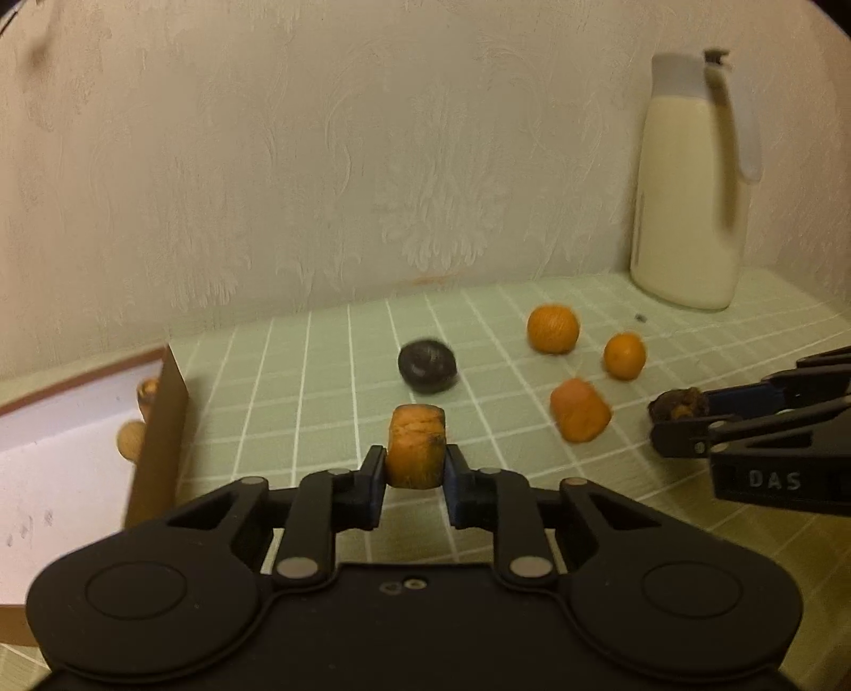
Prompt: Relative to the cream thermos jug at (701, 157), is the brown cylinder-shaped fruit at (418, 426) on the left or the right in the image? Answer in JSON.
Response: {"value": "left"}

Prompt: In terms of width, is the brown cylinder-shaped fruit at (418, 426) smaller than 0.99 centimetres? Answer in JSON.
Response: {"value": false}

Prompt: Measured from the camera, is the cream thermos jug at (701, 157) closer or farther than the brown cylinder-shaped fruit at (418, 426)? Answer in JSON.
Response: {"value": "farther"}

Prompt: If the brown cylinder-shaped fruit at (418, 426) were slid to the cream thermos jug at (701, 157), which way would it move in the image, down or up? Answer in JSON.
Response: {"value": "up"}

